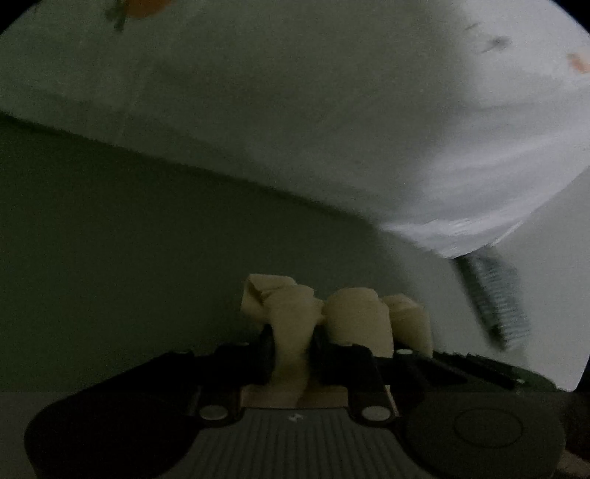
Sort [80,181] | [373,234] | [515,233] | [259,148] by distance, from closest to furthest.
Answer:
[80,181] < [259,148] < [373,234] < [515,233]

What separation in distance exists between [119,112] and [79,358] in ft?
0.740

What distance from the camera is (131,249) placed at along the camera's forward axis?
19.2 centimetres

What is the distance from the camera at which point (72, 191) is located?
0.182 meters

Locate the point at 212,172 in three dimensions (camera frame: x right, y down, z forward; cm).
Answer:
(-9.2, -10.4, 28.6)

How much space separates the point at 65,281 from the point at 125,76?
7.40 inches

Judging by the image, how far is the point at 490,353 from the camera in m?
0.447

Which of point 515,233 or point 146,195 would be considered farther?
point 515,233

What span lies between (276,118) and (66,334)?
25.6 centimetres

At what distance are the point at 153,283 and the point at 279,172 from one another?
0.188 m

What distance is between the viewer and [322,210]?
1.207ft

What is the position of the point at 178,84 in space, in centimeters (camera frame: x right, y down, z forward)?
(-10.6, -16.5, 19.4)

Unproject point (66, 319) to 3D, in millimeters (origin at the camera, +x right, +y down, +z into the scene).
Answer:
(-152, 36, 133)

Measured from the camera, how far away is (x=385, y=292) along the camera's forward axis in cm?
34.5

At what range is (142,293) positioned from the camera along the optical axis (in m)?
0.178

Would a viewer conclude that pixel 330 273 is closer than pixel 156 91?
No

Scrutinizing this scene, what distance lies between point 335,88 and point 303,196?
0.147 metres

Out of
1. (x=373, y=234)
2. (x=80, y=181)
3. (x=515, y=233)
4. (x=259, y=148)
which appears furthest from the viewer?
(x=515, y=233)

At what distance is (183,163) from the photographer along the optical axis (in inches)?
10.54

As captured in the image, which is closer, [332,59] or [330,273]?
[332,59]

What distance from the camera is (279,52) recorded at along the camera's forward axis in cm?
18.9

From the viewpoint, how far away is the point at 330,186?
13.14 inches

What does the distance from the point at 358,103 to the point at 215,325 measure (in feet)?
0.814
